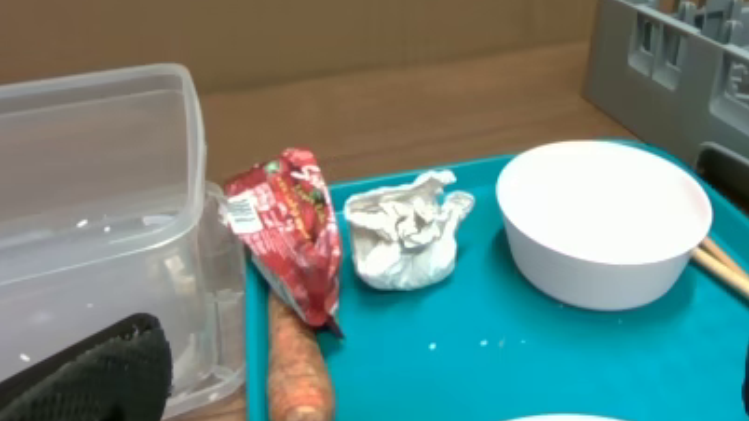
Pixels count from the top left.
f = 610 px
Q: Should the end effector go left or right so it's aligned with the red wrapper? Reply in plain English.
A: In the photo, the red wrapper is found to the left of the gripper.
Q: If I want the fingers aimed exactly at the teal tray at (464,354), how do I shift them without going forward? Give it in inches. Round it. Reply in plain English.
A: In the wrist camera view, aligning the jaws with the teal tray takes a move of 0 inches to the right and 6 inches down.
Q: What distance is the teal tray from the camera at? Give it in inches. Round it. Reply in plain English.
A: The camera sees the teal tray at a depth of 12 inches.
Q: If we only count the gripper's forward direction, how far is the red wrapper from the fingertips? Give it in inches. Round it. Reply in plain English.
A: Along the gripper's pointing direction, the red wrapper lies ahead of the fingertips by 9 inches.
